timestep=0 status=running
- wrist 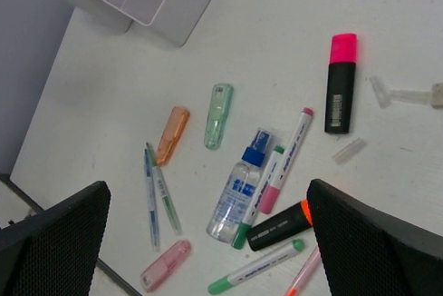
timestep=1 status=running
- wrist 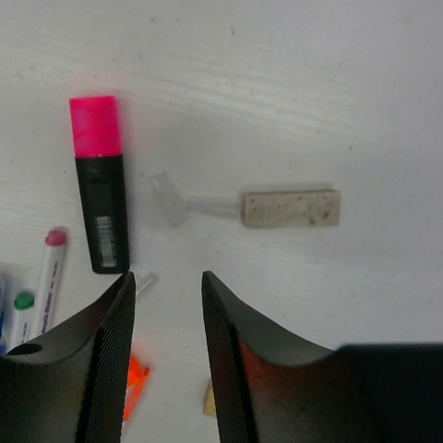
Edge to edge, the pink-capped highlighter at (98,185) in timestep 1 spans 1.0 inches.
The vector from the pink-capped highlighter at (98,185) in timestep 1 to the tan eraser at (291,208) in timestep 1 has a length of 4.3 inches.
